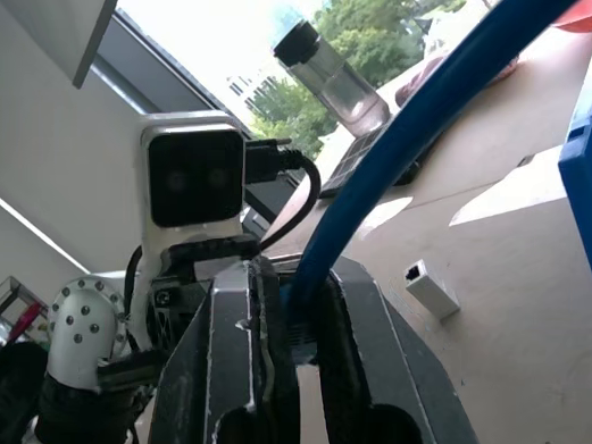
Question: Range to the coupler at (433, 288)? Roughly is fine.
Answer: 30 centimeters

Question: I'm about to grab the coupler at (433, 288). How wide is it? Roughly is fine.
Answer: 2 centimeters

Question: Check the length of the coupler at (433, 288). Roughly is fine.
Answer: 4 centimeters

